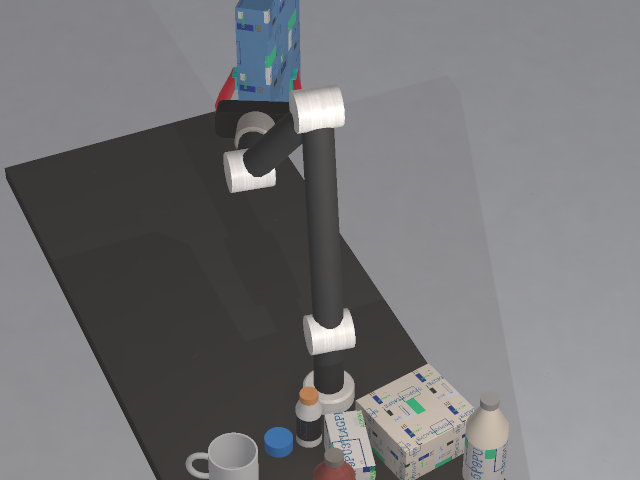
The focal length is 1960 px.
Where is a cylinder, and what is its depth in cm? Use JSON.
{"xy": [278, 442], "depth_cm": 315.7}
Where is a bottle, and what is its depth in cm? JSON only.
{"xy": [486, 441], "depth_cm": 300.4}
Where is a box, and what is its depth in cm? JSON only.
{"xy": [267, 48], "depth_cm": 325.8}
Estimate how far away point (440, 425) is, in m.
3.110
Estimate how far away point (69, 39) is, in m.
5.092
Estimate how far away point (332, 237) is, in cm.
304.1
